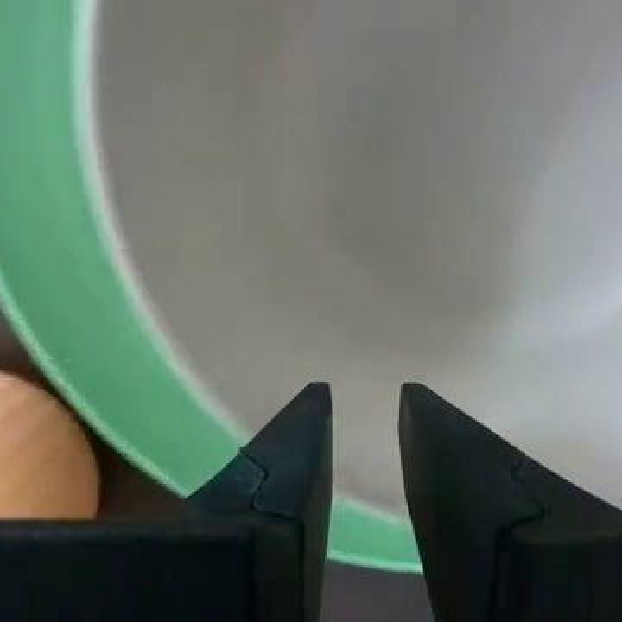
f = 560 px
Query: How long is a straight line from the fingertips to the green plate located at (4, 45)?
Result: 135 millimetres
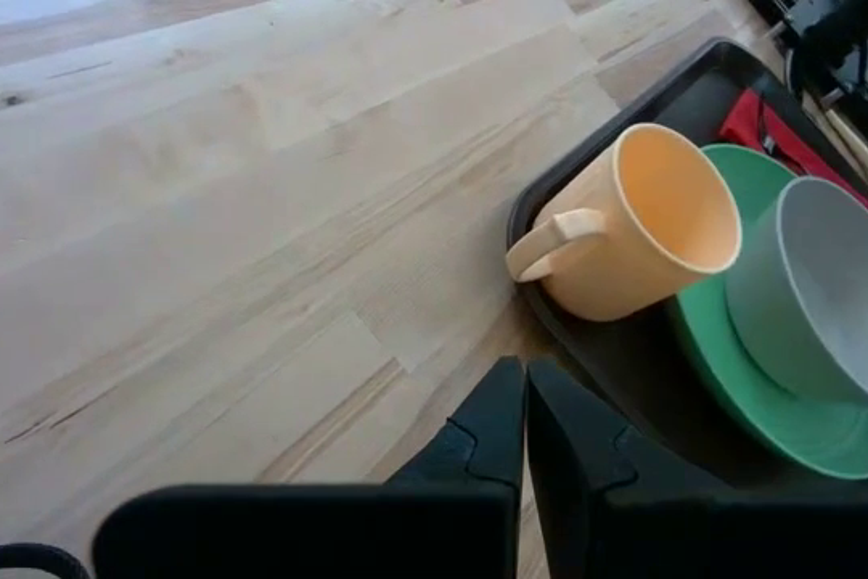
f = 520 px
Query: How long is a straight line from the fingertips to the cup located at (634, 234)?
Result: 158 millimetres
